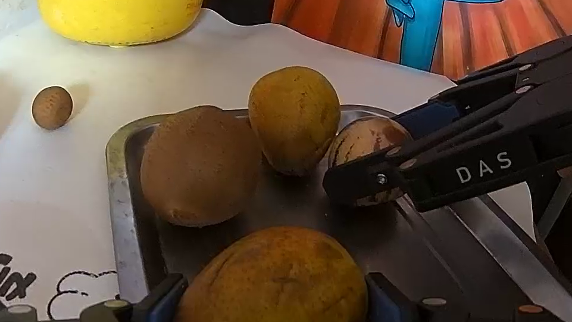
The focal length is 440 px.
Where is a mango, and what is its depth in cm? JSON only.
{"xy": [268, 308], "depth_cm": 11.4}
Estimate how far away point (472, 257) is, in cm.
21.7
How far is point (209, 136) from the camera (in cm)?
19.7
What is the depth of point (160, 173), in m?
0.189
